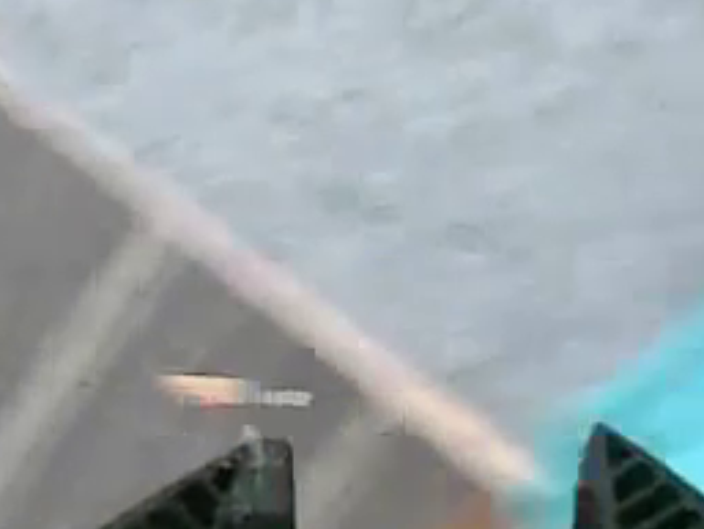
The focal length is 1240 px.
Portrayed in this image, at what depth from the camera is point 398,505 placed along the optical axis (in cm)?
29.0

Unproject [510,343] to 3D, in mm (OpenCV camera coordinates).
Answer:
(31, 15, 242)

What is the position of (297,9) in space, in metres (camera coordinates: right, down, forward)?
(-0.010, -0.047, 0.230)

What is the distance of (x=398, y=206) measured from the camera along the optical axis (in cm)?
23.7

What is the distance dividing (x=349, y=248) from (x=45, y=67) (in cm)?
7.0

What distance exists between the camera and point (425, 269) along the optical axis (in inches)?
9.47

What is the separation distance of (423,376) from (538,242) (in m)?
0.038

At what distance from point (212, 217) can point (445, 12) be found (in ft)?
0.212

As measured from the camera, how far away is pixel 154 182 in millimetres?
253

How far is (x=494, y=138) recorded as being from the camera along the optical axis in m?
0.228

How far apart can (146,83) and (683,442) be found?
124 mm

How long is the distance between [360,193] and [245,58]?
3.4cm

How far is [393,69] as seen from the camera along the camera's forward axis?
0.749ft

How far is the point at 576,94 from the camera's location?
220 mm

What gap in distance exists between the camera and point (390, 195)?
0.237 meters

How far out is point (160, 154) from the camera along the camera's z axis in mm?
247

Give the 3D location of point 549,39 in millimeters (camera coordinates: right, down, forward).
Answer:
(35, -40, 219)

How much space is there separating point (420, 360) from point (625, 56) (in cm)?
7.3
